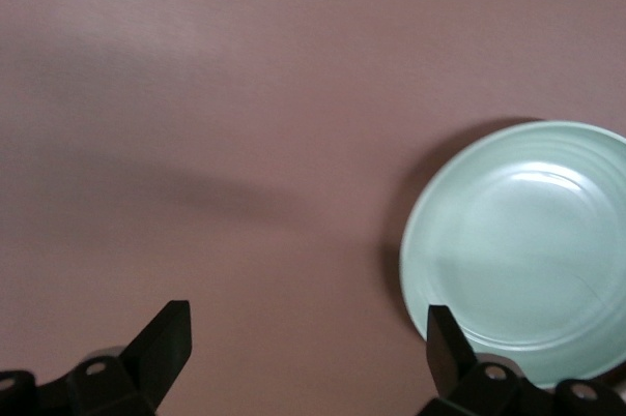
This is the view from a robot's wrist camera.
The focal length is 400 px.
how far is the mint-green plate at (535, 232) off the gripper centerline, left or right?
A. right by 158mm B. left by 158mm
A
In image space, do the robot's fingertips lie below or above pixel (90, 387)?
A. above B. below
A
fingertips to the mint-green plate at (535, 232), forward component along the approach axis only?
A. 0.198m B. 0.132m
B
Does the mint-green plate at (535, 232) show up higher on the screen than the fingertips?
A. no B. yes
B
